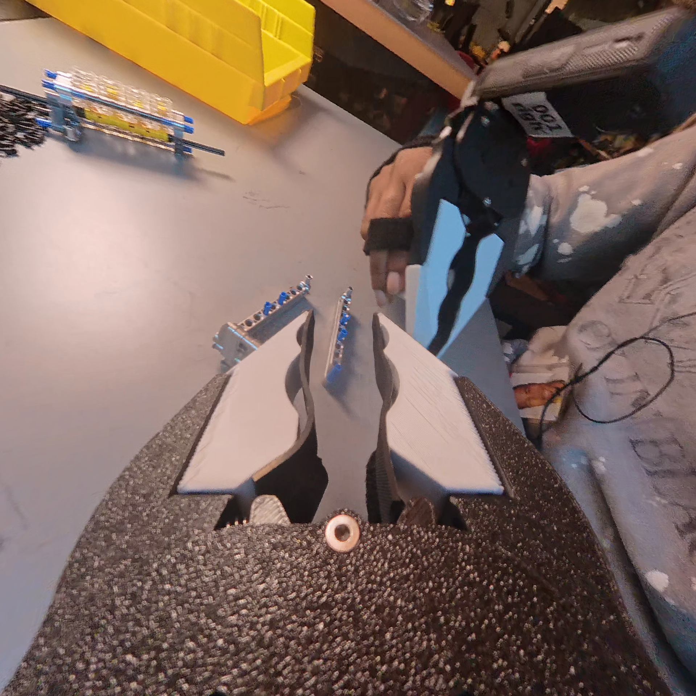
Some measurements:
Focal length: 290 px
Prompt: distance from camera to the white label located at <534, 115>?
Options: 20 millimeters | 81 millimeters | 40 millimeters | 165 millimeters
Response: 165 millimeters

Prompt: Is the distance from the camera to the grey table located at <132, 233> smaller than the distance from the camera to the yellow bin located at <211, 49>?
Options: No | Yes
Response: Yes

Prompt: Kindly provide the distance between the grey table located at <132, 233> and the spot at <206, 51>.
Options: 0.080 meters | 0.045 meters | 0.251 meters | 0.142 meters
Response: 0.251 meters

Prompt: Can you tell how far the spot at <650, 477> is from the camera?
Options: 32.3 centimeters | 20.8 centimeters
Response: 20.8 centimeters

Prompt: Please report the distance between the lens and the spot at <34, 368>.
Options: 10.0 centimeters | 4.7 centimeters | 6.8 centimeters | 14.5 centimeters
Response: 14.5 centimeters

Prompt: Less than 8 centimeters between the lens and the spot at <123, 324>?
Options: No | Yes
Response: No

